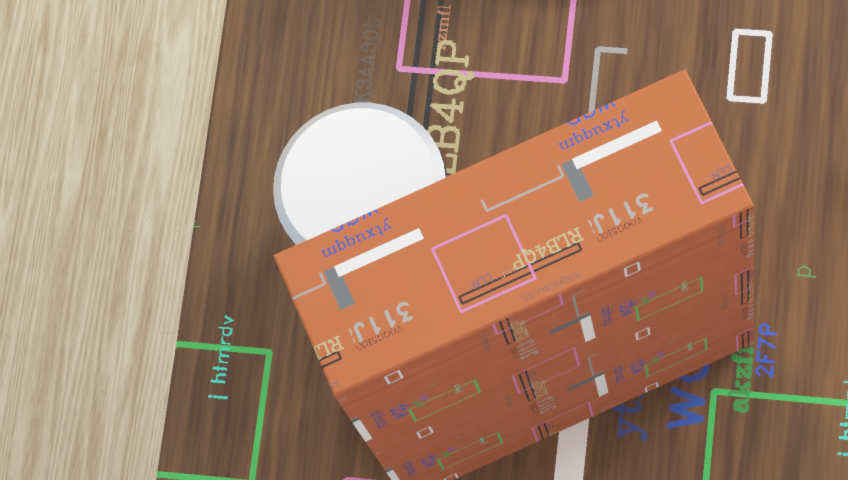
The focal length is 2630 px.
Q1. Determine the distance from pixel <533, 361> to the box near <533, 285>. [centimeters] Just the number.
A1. 7.8

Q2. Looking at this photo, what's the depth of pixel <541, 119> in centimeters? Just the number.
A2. 122.7

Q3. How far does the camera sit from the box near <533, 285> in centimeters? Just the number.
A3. 98.3

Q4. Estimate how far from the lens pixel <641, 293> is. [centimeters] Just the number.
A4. 102.9

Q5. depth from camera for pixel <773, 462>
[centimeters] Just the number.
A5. 116.9

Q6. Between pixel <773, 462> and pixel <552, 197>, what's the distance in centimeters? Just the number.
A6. 23.7

